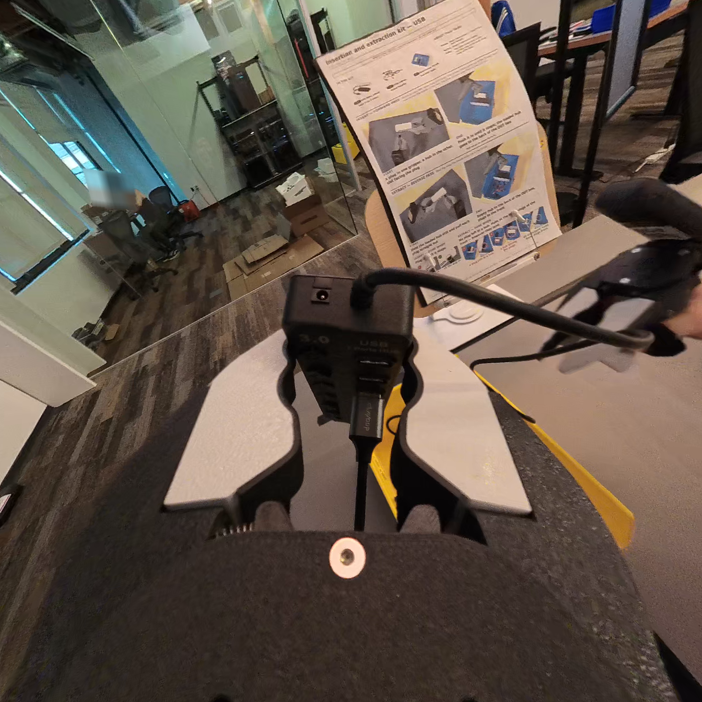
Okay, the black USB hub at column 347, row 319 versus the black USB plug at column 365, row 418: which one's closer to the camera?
It's the black USB hub.
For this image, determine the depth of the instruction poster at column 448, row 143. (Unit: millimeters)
It's about 472 millimeters away.
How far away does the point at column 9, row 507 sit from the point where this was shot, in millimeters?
Its depth is about 1884 millimeters.
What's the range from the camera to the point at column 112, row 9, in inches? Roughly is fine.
Roughly 164 inches.
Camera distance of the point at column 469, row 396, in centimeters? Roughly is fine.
The point at column 469, row 396 sits about 9 centimeters away.
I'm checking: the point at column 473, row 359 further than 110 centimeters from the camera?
No.
